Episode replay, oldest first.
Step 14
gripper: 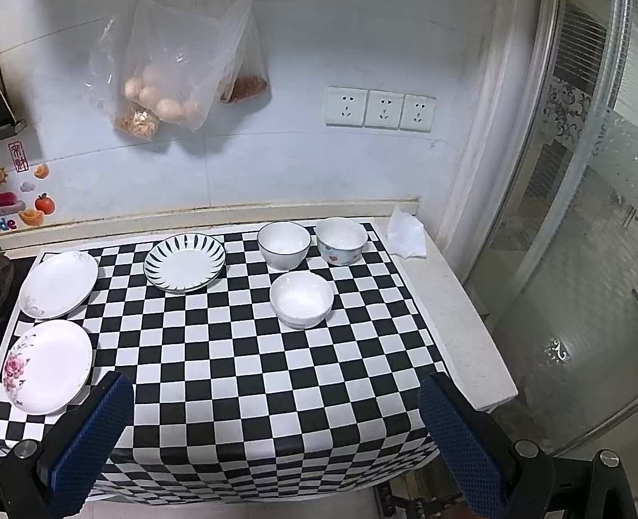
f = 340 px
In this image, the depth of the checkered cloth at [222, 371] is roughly 540 mm.
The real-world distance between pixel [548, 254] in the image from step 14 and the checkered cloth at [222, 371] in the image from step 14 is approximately 686 mm.
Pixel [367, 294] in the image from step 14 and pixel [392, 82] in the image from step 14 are 472 mm apart.
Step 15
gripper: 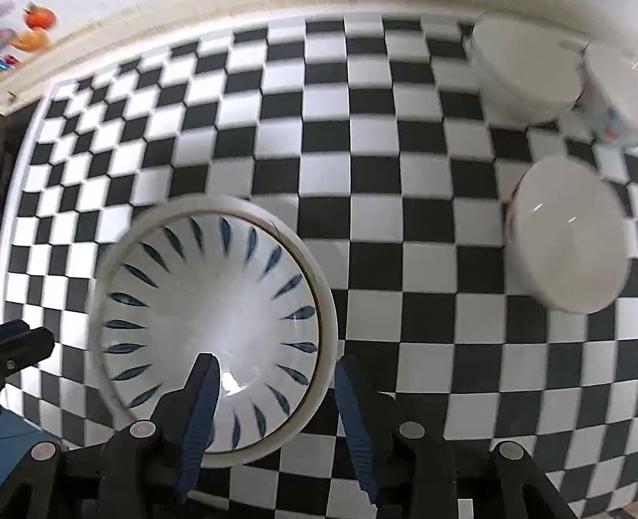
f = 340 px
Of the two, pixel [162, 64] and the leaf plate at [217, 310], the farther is pixel [162, 64].
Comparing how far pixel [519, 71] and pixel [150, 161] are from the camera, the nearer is pixel [519, 71].
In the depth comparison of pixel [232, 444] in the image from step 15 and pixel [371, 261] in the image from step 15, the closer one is pixel [232, 444] in the image from step 15.
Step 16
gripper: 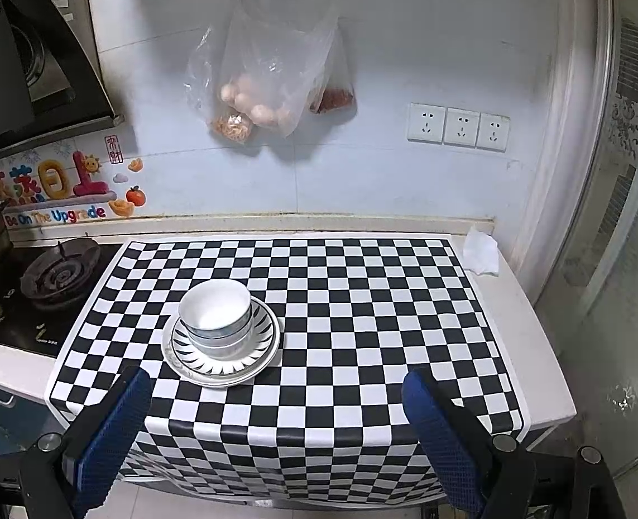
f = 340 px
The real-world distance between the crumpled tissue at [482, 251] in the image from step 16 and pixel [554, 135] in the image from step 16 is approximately 342 mm.
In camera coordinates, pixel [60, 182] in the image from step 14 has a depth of 644 mm.
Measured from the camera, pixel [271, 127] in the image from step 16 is 670 mm away.
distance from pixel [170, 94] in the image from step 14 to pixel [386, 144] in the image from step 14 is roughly 504 mm
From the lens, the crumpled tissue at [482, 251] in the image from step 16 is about 791 mm away.
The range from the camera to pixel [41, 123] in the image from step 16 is 602 mm.
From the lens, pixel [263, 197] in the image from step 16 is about 863 mm away.
